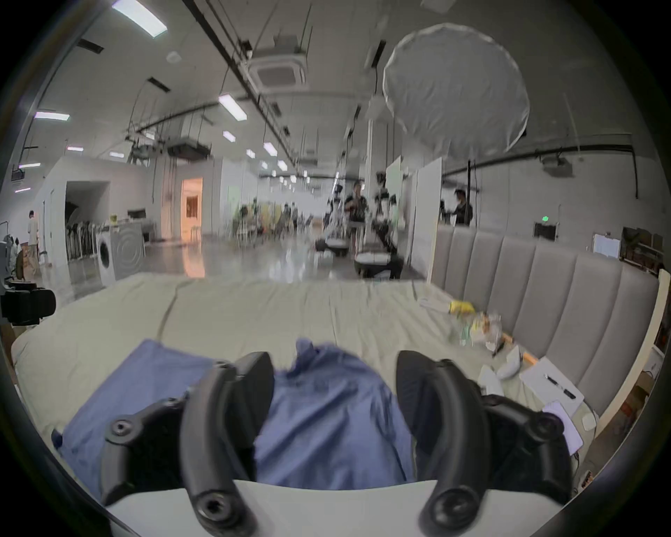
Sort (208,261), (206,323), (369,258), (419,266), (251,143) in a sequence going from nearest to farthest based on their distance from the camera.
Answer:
(206,323), (369,258), (419,266), (208,261), (251,143)

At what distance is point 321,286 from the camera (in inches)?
38.89

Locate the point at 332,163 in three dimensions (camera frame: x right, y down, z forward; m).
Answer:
(-0.140, -4.139, 7.102)

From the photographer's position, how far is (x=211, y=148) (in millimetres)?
5601

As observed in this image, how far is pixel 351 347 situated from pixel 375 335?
99 mm

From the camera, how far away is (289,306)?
735 mm

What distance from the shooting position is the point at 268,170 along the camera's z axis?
689.3 centimetres

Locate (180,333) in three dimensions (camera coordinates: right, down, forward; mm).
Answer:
(-471, 195, 462)

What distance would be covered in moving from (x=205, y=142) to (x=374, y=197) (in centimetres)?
685.2

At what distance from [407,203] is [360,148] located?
167.66 inches

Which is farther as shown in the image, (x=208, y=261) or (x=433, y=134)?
(x=208, y=261)

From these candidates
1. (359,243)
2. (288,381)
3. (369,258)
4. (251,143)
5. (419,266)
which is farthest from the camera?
(251,143)

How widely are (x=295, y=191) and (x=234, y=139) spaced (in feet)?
10.94

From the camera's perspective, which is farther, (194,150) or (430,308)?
(194,150)

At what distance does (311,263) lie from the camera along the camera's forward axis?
3738 mm

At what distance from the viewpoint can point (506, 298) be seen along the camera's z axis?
533mm

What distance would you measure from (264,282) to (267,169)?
7.47m

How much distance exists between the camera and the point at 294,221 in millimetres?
6783

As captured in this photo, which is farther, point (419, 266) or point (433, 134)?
point (419, 266)

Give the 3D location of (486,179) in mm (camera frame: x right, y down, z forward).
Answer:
(5903, -3499, 5749)

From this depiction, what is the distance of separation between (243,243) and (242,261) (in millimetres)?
1737

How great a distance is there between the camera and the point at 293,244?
5.58m

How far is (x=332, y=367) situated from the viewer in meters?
0.41
